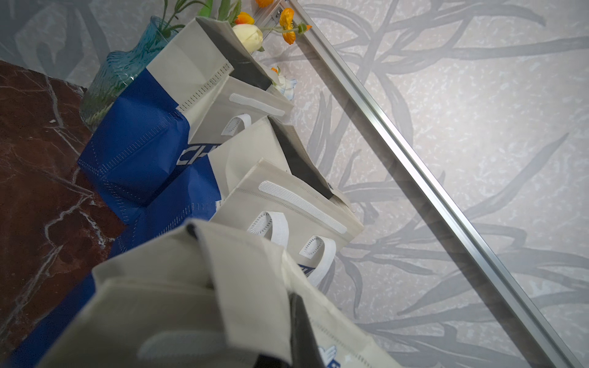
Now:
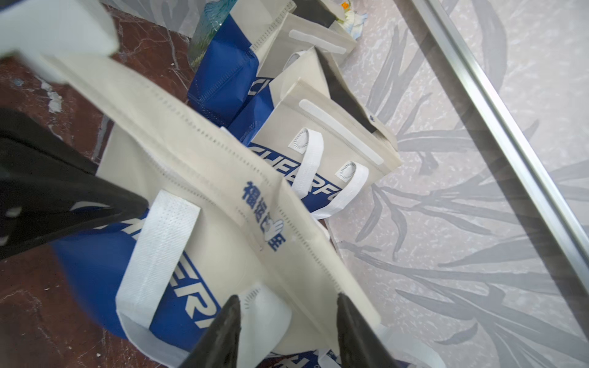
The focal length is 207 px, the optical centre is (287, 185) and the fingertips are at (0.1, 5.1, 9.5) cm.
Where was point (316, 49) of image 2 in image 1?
[269, 119]
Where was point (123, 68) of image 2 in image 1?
out of view
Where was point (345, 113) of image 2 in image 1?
[308, 188]
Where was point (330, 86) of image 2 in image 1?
[289, 159]
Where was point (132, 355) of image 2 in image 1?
out of view
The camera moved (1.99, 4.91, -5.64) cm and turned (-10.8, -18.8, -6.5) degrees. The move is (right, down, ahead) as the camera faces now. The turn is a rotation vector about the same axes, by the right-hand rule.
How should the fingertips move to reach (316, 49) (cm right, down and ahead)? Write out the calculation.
Match in image 1: (269, 119)
Lens distortion: small
With the camera's turn undone = (269, 119) rotated by (10.8, 18.8, 6.5) degrees = (351, 72)
Disparity in x = 351 - 316 = 35 px
Pixels from centre = 351 - 287 = 64 px
Depth = (focal length * move right - pixels from centre * move ahead) / disparity = (207 * 1.99 - 64 * (-5.64)) / 35 = (411.93 - (-360.96)) / 35 = 772.89 / 35 = 22.1 cm
Right of the camera: about 3.1 cm
Down from the camera: about -13.6 cm
Offset = (right, down, depth) - fingertips = (3.1, -13.6, 22.1) - (0.1, 5.1, 9.5) = (3.0, -18.7, 12.6) cm
Would closing now pinch that exact spot? no
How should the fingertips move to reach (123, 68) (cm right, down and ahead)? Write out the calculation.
Match in image 1: out of view, so can't triangulate
Estimated depth: about 7.9 cm
Right of the camera: about -6.2 cm
Down from the camera: about -4.1 cm
Offset = (right, down, depth) - fingertips = (-6.2, -4.1, 7.9) - (0.1, 5.1, 9.5) = (-6.3, -9.2, -1.6) cm
Would closing now pinch that exact spot? no
